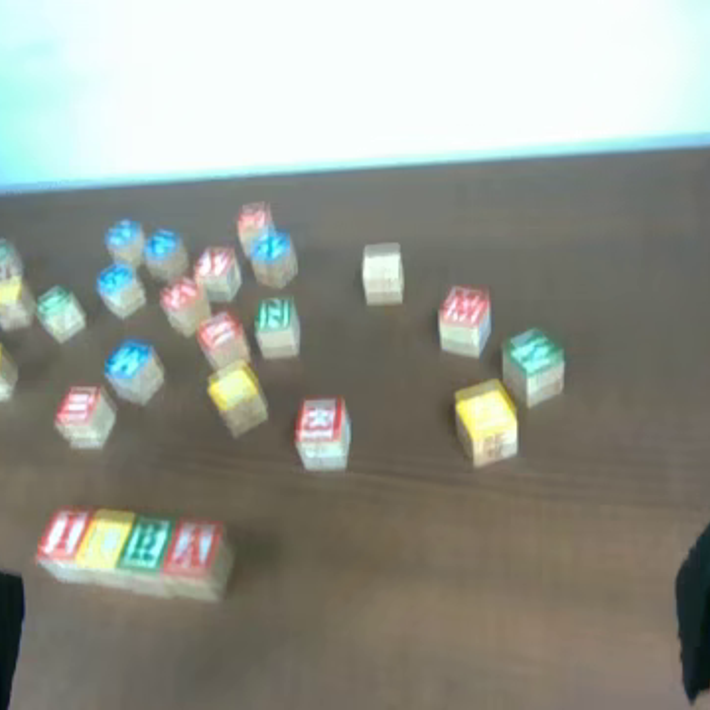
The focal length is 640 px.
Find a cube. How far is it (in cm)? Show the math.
Position in the image: (486, 407)
Edges: (458, 432), (516, 414)
Apparent size = sqrt((516 - 458)^2 + (432 - 414)^2) = 61 px
Real size ≈ 3.7 cm
Depth = focal length * real size / apparent size = 640 * 3.7 / 61 = 38.8 cm
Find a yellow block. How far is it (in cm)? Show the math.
Position in the image: (113, 521)
Edges: (92, 569), (117, 511)
Apparent size = sqrt((117 - 92)^2 + (569 - 511)^2) = 63 px
Real size ≈ 3.7 cm
Depth = focal length * real size / apparent size = 640 * 3.7 / 63 = 37.6 cm
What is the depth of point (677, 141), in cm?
61.2
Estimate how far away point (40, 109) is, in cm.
76.4
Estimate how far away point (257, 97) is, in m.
0.686
